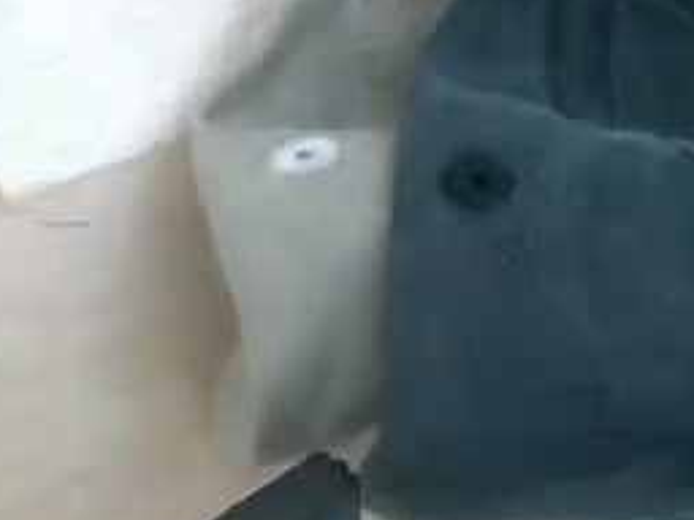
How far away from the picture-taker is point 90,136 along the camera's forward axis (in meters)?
0.134

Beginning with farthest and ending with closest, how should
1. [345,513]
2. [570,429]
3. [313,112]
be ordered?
[313,112] → [570,429] → [345,513]

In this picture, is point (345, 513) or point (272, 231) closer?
point (345, 513)

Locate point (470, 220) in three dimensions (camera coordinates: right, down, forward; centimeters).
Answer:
(1.7, -0.5, 12.2)

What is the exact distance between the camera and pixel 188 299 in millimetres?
138

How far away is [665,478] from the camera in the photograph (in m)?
0.114

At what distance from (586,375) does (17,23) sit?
0.093m

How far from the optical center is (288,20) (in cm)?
14.0

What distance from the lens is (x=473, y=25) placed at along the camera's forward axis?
14.1 cm

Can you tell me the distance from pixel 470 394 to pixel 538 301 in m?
0.016

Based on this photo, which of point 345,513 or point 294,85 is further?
point 294,85

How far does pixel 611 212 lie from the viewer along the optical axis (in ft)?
0.391

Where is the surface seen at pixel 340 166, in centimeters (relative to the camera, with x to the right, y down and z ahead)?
(-0.1, -1.4, 13.2)

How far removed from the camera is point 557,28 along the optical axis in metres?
0.145

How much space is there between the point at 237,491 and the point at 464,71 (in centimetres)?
7.5

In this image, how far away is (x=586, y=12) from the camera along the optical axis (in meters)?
0.147

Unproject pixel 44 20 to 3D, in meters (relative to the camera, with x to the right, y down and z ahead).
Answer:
(-0.042, -0.034, 0.133)

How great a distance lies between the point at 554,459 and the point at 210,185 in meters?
0.062

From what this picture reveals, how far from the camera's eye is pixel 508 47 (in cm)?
14.1

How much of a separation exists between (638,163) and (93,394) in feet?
0.277

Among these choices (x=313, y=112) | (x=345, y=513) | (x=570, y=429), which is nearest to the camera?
(x=345, y=513)

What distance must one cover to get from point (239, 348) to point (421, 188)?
0.035m

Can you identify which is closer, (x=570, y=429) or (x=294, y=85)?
(x=570, y=429)
